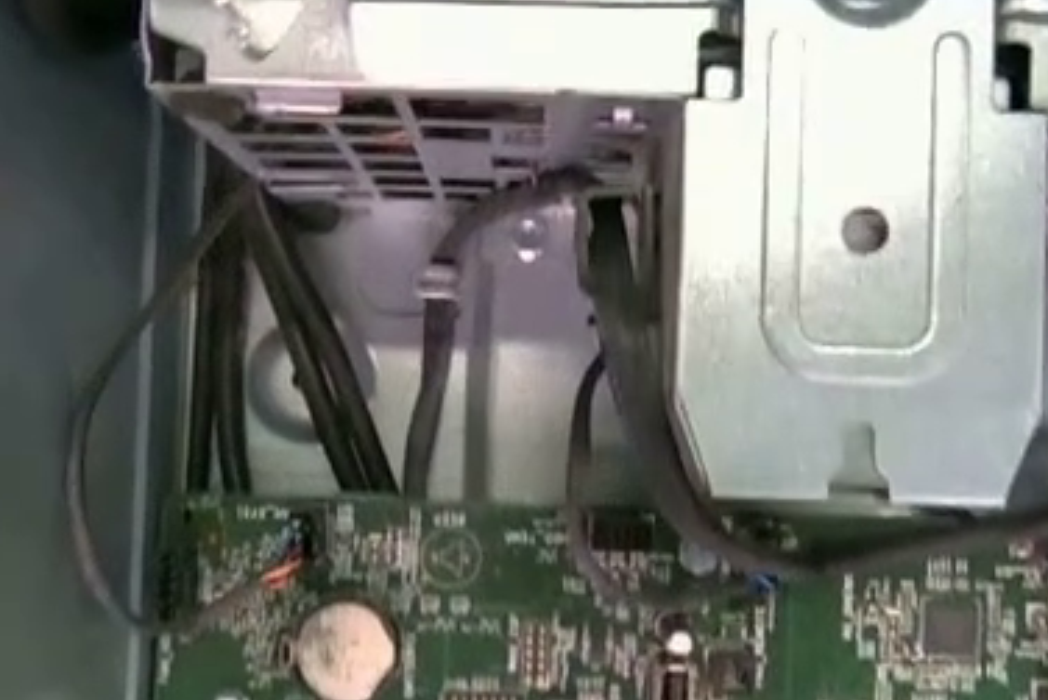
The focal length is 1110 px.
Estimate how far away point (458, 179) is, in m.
0.210
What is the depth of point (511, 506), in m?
0.226
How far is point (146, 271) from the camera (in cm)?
22.0
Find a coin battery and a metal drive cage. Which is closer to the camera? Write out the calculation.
Coin battery: at (349, 653), depth ≈ 21.9 cm
Metal drive cage: at (848, 196), depth ≈ 14.4 cm
Compare the depths: 14.4 < 21.9
Closer: metal drive cage
